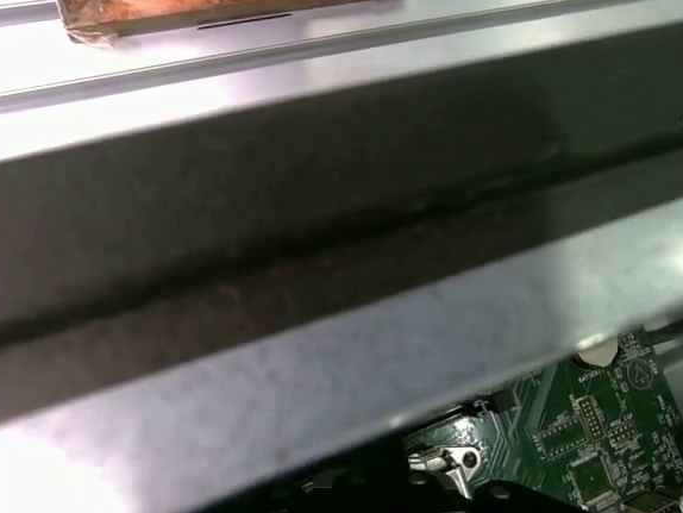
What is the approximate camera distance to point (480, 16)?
0.799 feet

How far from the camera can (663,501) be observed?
0.568 feet

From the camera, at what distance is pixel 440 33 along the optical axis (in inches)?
9.33

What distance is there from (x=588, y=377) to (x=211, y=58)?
8.32 inches

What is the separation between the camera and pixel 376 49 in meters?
0.23

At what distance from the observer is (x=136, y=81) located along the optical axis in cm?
20.3

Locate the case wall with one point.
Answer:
(327, 210)

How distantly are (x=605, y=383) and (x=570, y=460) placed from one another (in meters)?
0.03

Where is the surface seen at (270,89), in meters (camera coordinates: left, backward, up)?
(0.032, -0.214, 0.075)

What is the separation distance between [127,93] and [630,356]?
9.46 inches

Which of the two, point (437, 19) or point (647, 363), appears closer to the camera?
point (647, 363)

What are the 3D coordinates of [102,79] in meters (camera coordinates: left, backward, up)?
(0.101, -0.201, 0.075)

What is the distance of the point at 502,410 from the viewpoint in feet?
0.53

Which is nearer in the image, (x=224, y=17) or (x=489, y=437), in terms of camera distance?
(x=489, y=437)

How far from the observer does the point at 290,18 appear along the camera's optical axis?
0.22m

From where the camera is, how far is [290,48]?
22.0 centimetres

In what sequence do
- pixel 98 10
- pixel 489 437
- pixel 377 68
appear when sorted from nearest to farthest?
pixel 489 437 < pixel 98 10 < pixel 377 68

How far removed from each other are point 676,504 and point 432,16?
23.8cm
